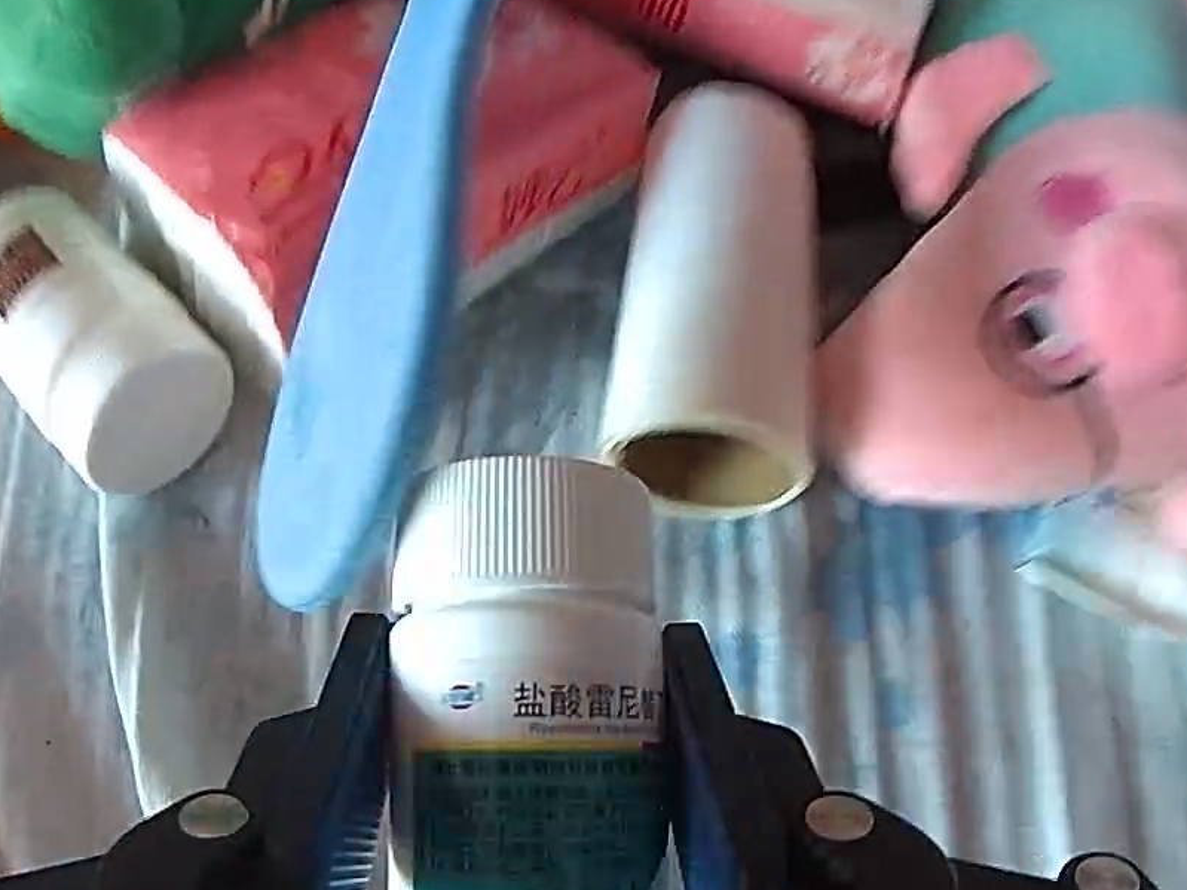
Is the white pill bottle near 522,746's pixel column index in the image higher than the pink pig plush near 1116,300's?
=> no
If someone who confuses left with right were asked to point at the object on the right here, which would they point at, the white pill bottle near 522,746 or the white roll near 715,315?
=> the white pill bottle
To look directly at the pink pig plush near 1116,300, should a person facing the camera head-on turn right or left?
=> left
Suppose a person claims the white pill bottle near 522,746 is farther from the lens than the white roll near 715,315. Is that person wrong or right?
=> wrong
